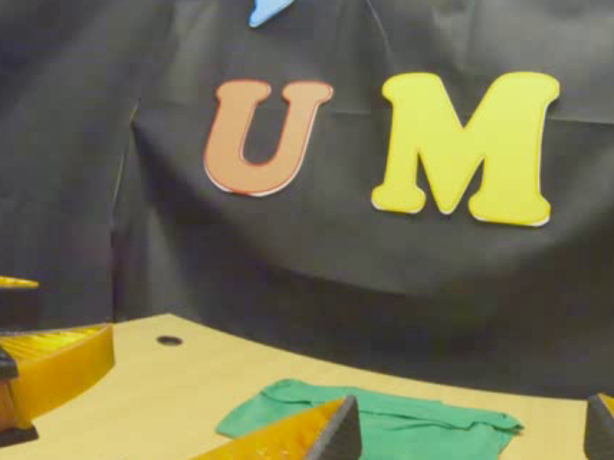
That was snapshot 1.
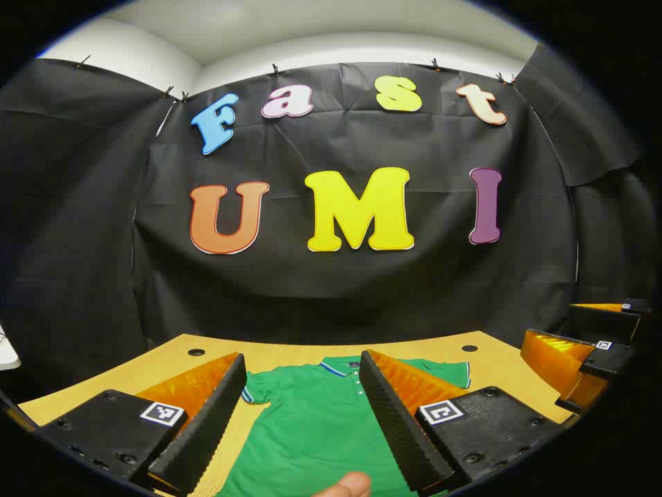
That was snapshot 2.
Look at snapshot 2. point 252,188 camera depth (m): 0.71
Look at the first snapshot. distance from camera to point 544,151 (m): 0.71
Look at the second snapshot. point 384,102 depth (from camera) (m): 0.66
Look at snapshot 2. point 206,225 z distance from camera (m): 0.68
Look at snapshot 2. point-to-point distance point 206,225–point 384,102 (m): 0.85
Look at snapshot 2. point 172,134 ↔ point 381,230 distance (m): 1.02
